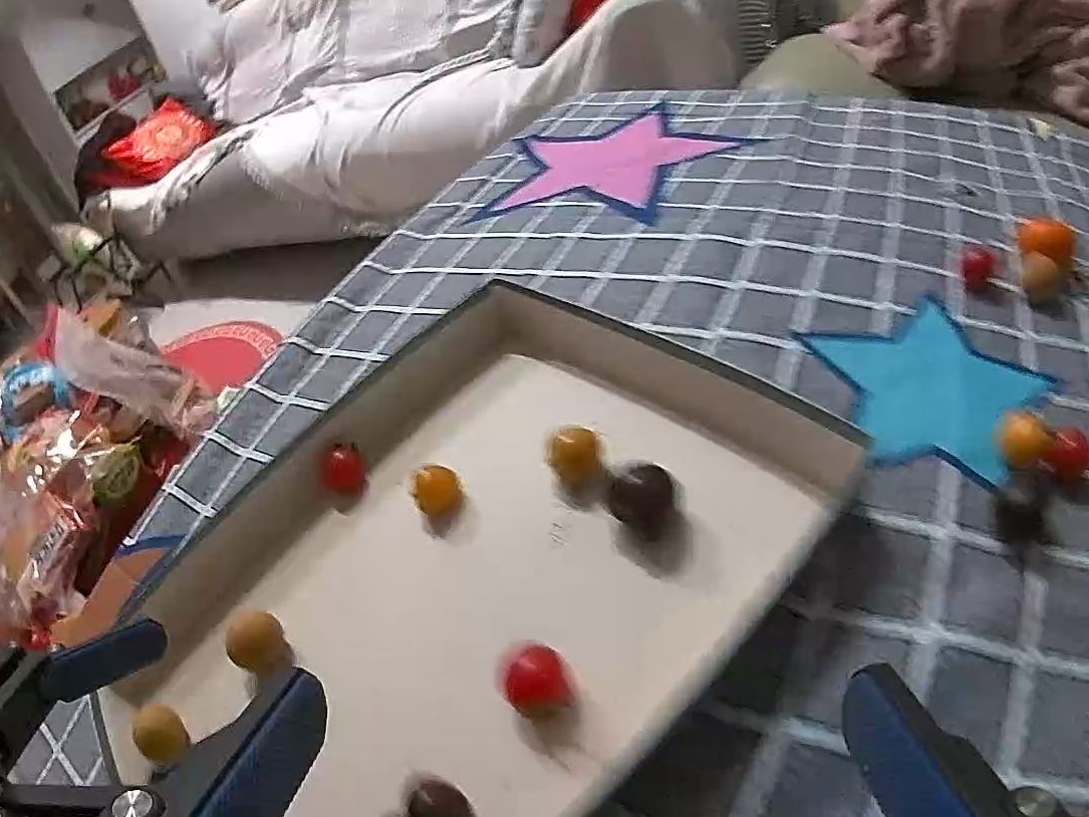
the on-screen vertical direction for getting the dark round fruit at pixel [638, 493] to the round orange fruit at pixel [1051, 239] is up
The side of the image the round orange fruit at pixel [1051, 239] must move toward to reach the dark round fruit at pixel [638, 493] is the left.
